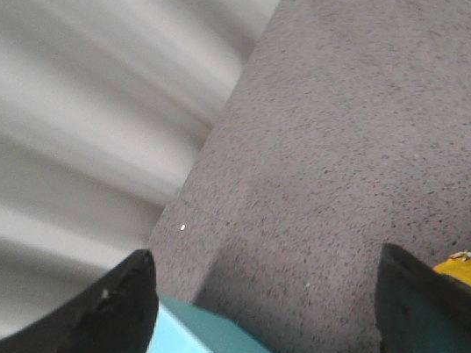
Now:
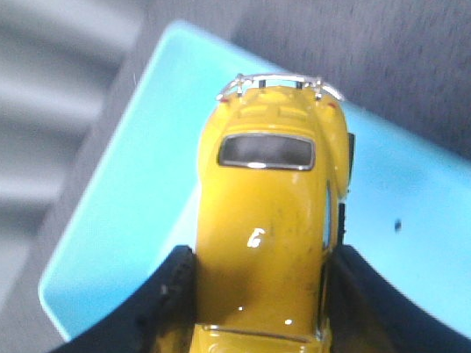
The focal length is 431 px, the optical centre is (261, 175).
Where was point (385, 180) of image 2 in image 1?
out of view
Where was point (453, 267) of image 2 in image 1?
out of view
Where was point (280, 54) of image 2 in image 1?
[243, 290]
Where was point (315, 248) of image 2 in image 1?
out of view
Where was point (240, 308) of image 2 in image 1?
out of view
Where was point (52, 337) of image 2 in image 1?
out of view
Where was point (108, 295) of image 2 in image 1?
out of view
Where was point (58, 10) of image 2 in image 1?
[53, 255]
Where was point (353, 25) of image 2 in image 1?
[305, 264]
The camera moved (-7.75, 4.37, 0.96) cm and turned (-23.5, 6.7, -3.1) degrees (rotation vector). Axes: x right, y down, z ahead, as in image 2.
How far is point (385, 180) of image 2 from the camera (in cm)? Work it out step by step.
Match in image 1: out of view, so can't triangulate
Estimated depth ≈ 29.7 cm
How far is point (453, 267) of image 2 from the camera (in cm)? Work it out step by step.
Match in image 1: out of view, so can't triangulate
Estimated depth ≈ 27.0 cm
